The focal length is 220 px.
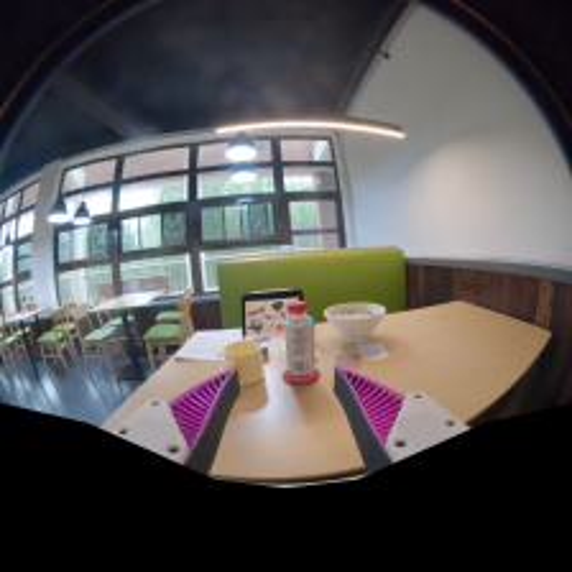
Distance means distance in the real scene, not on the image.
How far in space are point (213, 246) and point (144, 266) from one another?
1.125 meters

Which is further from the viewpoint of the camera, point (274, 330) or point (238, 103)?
point (238, 103)

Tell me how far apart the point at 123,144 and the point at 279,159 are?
259.9cm

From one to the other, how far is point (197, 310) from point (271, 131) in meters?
2.900

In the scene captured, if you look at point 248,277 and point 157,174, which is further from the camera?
point 157,174

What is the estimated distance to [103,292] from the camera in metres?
2.555

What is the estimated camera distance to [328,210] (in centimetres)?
332.6

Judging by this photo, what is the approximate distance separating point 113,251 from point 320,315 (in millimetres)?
3135

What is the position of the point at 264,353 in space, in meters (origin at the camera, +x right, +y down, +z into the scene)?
(-0.068, 0.201, 0.630)

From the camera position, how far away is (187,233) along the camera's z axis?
2.956 metres

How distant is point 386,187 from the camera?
6.205 feet

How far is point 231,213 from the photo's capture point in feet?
10.112

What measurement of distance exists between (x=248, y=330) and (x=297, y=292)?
25.1 cm

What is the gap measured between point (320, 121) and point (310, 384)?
1.316 meters

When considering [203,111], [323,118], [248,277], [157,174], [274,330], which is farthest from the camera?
[157,174]

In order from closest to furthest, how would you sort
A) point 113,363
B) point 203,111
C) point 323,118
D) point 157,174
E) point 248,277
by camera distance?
point 323,118, point 248,277, point 113,363, point 203,111, point 157,174

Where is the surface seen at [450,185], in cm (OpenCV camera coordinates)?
(103.2, -63.0, 100.7)

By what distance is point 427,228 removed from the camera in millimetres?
1369

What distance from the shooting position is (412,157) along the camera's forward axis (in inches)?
52.49

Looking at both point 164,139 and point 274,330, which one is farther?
point 164,139

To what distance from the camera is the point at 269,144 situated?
3019 millimetres

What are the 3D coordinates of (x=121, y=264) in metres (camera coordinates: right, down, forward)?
(-2.529, -0.312, 2.684)

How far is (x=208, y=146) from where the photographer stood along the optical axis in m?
2.852
